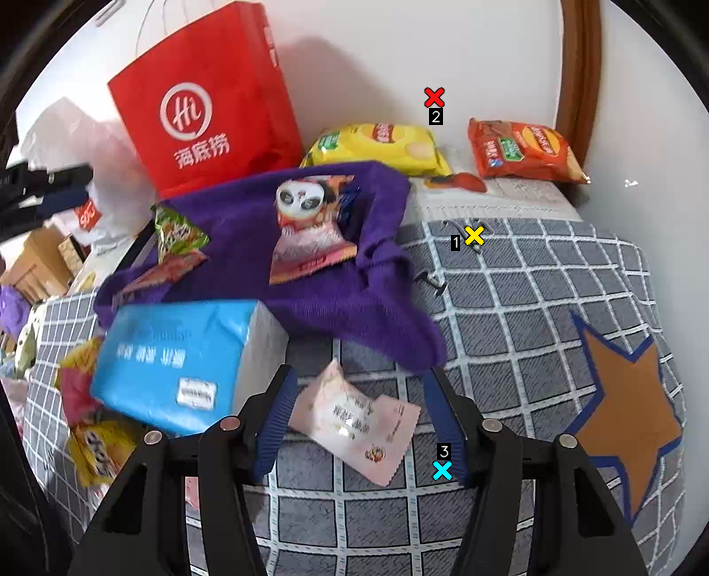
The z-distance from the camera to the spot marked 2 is 33 cm.
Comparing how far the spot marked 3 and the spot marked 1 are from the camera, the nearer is the spot marked 3.
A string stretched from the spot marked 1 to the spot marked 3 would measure 20 cm.
